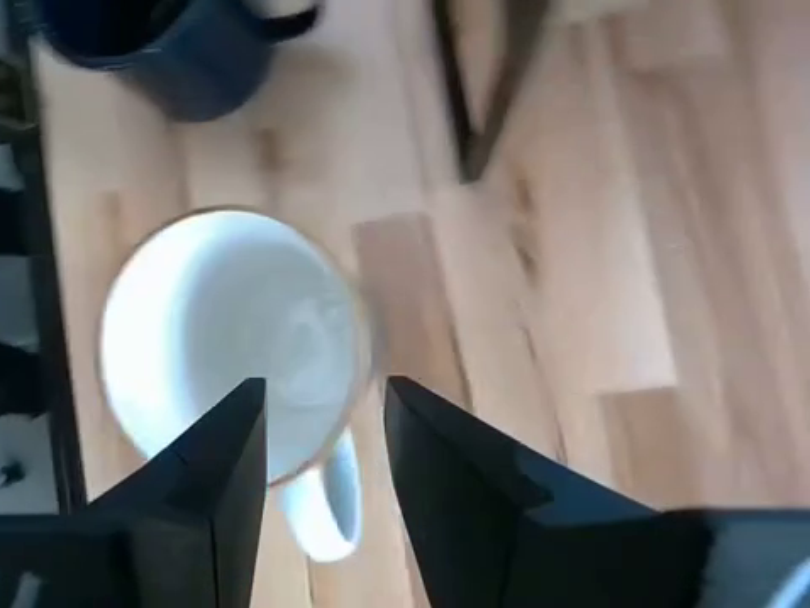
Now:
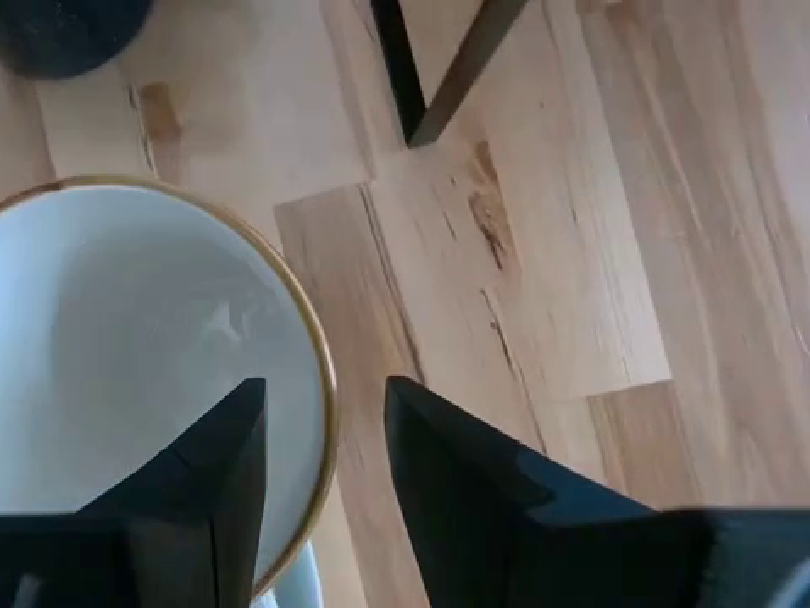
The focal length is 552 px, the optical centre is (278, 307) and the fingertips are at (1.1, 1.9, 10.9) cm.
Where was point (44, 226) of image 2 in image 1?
[188, 242]
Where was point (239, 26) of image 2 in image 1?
[334, 84]
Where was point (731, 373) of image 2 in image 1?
[730, 383]
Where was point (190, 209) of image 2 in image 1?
[285, 229]
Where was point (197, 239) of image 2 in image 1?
[289, 253]
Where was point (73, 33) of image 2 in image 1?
[209, 87]
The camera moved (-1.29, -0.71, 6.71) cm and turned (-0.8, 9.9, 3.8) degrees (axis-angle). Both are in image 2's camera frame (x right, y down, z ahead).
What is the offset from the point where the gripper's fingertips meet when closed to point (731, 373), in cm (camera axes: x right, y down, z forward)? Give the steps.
Match in image 1: (730, 383)
Lens distortion: small
Corrected for the turn = (730, 383) rotated by (0.8, -9.9, -3.8) degrees = (592, 343)
Disparity in x = 592 - 731 = -139 px
Pixels from centre = 592 - 278 = 314 px
Depth = (focal length × move right - pixels from centre × move ahead) / disparity = (552 × (-1.29) - 314 × 6.71) / (-139) = (-712.08 - 2106.94) / (-139) = -2819.02 / (-139) = 20.3 cm
Right of the camera ≈ 16.9 cm
Down from the camera ≈ 2.5 cm
From the fingertips = (right, down, depth) - fingertips = (16.9, 2.5, 20.3) - (1.1, 1.9, 10.9) = (15.8, 0.6, 9.4) cm
Is that point where the fingertips would close? no
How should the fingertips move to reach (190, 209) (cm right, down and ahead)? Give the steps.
Match in image 1: (285, 229)
Lens distortion: small
Corrected for the turn = (285, 229) rotated by (0.8, -9.9, -3.8) degrees = (183, 223)
Disparity in y = 223 - 209 = 14 px
Pixels from centre = 223 - 307 = -84 px
Depth = (focal length × move down - pixels from centre × move ahead) / disparity = (552 × (-0.71) - (-84) × 6.71) / 14 = (-391.92 - (-563.64)) / 14 = 171.72 / 14 = 12.3 cm
Right of the camera = (x - centre x) × depth / focal length = (190 - 278) × 12.3 / 552 = -2.0 cm
Down from the camera = (y - centre y) × depth / focal length = (209 - 307) × 12.3 / 552 = -2.2 cm
From the fingertips = (right, down, depth) - fingertips = (-2.0, -2.2, 12.3) - (1.1, 1.9, 10.9) = (-3.1, -4.1, 1.4) cm
Is that point where the fingertips would close? no
